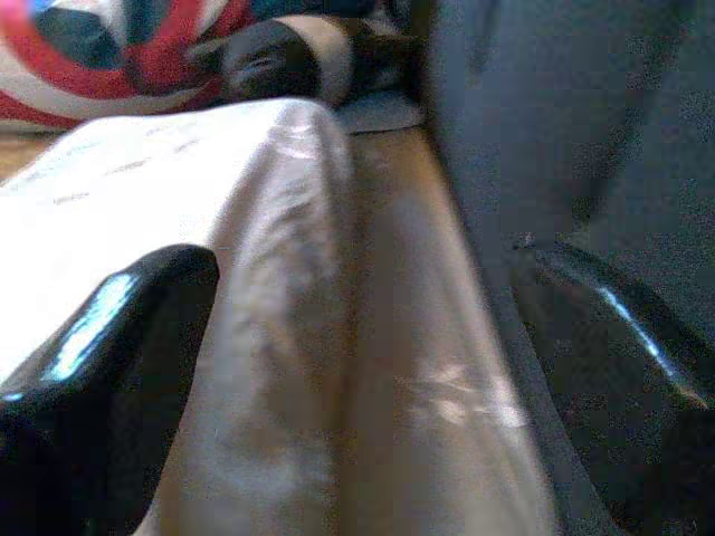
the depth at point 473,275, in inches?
Looks like 19.0 in.
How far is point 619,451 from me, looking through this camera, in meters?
I'd estimate 0.068 m.
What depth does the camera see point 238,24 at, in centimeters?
63.3 cm or so.
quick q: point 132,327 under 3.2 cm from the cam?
nope
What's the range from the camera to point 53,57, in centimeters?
Point 53,57 sits about 61.5 cm away.
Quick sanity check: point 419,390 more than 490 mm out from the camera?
nope
